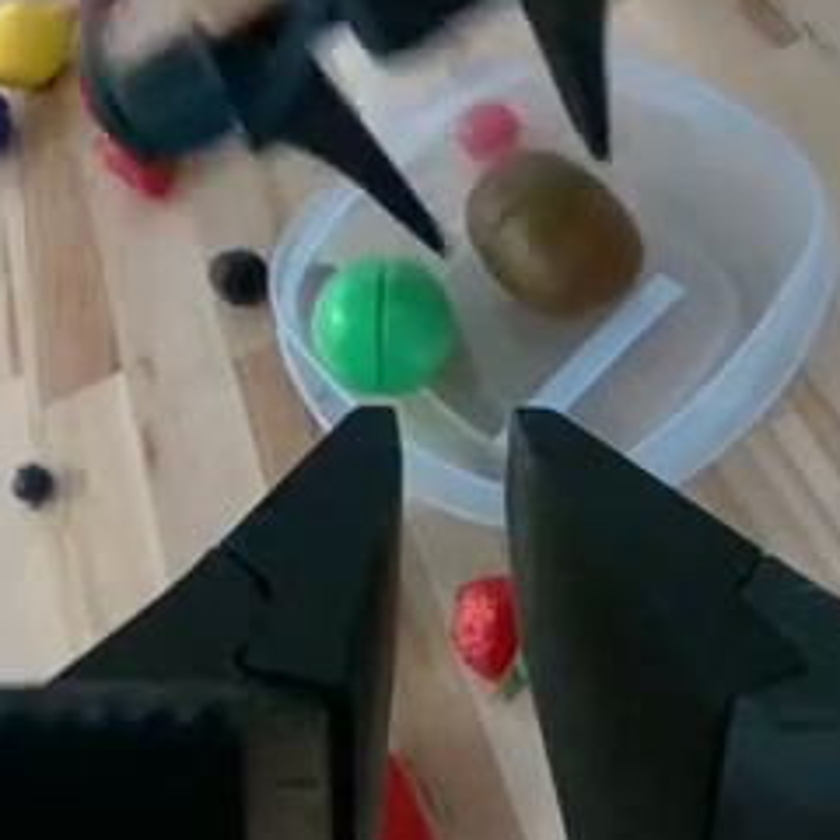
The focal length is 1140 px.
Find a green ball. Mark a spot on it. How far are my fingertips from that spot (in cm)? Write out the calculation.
Where the fingertips would meet: pixel (474, 468), depth ≈ 11.0 cm
Green ball: pixel (379, 323), depth ≈ 37.7 cm
Forward = object depth - fingertip depth = 37.7 - 11.0 = 26.7 cm
Right of the fingertips ≈ -0.7 cm
Down from the fingertips ≈ -0.1 cm
Straight-line distance = √(forward² + right² + down²) = √(26.7² + (-0.7)² + (-0.1)²) = 26.7 cm
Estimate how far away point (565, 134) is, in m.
0.462
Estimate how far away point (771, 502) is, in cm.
35.1
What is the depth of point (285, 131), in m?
0.326
